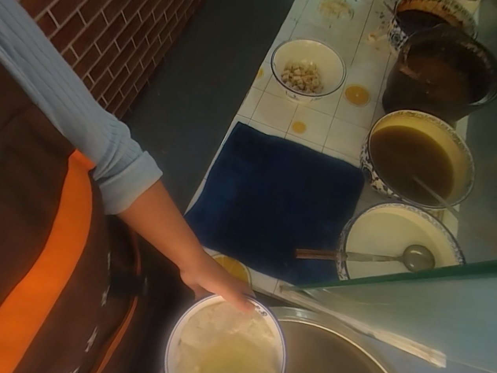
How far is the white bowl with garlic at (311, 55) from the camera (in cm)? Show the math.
Endpoints: (271, 69), (346, 69)
True size ≈ 19.9 cm
Apparent size = 346 - 271 = 75 px
Focal length ≈ 270 px
Depth = focal length * true size / apparent size = 270 * 19.9 / 75 = 71.6 cm
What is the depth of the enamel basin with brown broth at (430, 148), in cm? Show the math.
Endpoints: (359, 161), (473, 161)
True size ≈ 26.8 cm
Apparent size = 473 - 359 = 114 px
Depth = focal length * true size / apparent size = 270 * 26.8 / 114 = 63.5 cm
